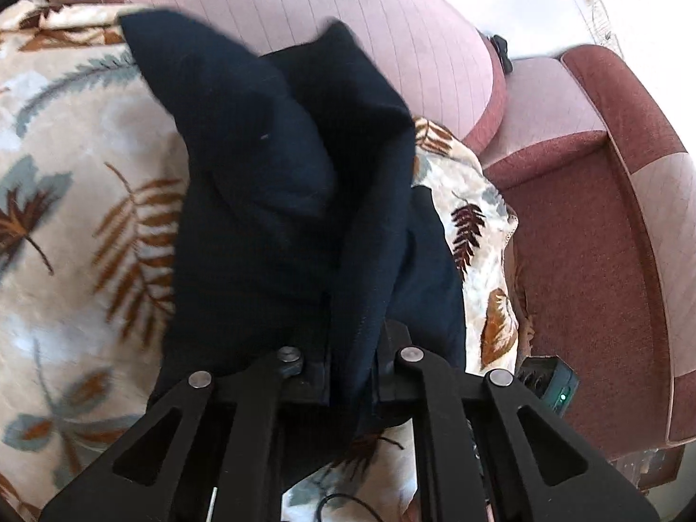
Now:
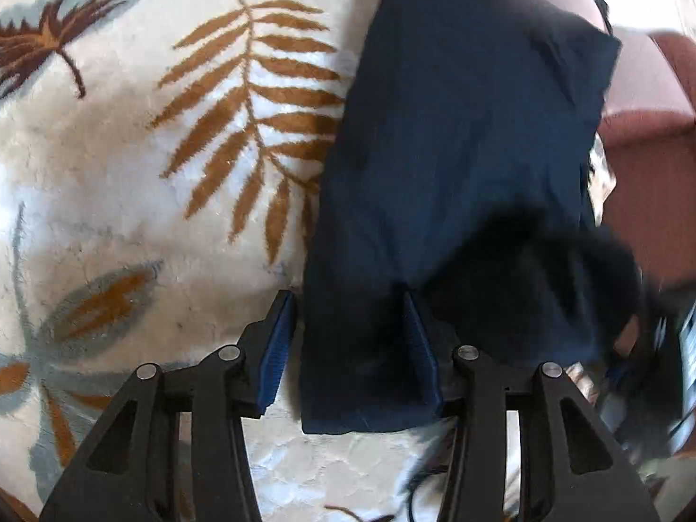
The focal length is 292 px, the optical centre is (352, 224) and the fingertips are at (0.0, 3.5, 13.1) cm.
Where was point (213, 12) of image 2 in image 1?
[111, 201]
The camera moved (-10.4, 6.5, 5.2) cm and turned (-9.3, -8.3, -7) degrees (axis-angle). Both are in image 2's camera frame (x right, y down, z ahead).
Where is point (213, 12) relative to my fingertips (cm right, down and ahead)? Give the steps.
Match in image 1: (111, 201)
Lens distortion: too large to triangulate
Estimated depth ≈ 11.4 cm
Right of the camera ≈ -7.6 cm
Down from the camera ≈ -11.6 cm
Offset = (right, down, depth) − fingertips = (-7.6, -11.6, 11.4) − (0.0, 3.5, 13.1) = (-7.6, -15.1, -1.7) cm
Between the fingers? no
